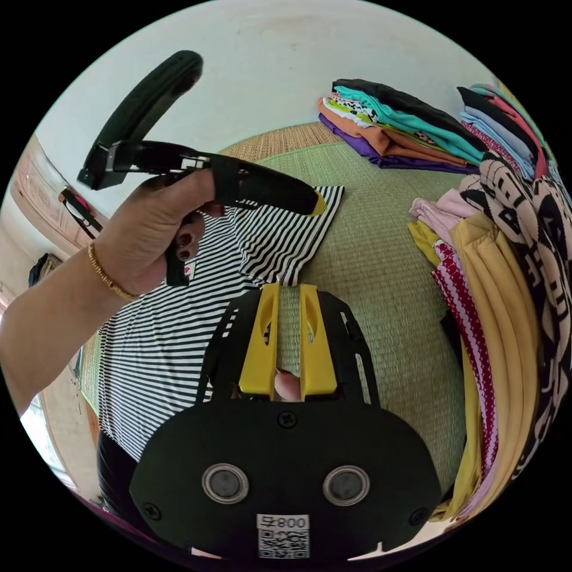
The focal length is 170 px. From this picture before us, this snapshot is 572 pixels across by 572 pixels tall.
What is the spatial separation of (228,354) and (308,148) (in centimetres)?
52.1

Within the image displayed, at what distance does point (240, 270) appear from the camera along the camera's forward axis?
0.238 m

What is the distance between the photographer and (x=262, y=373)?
65mm

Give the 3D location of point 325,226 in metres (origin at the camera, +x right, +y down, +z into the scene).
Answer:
(0.056, -0.099, 0.241)

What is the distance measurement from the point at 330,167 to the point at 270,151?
0.242 meters

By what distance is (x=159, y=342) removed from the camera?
0.824ft

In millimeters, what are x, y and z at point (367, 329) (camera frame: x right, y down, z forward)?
(89, 44, 173)

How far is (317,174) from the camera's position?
305mm

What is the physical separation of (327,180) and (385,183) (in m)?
0.114

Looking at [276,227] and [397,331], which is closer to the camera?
[397,331]

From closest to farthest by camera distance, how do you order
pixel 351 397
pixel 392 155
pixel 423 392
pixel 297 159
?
pixel 351 397, pixel 423 392, pixel 392 155, pixel 297 159

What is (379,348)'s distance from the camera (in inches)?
6.36

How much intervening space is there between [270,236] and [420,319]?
0.791ft

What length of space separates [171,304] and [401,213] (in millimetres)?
440

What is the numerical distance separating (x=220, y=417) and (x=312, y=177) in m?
0.393

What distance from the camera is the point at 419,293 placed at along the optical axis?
0.547 feet

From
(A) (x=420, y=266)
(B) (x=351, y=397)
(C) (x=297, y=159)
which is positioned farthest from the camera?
(C) (x=297, y=159)

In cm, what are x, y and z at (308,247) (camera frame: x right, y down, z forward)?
(2.9, -6.2, 23.2)

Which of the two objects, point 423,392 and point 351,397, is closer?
point 351,397

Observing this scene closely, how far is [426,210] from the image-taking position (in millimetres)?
155

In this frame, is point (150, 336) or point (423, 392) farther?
point (150, 336)

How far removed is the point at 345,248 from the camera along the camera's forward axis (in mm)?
219

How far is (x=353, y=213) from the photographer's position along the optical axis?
238mm
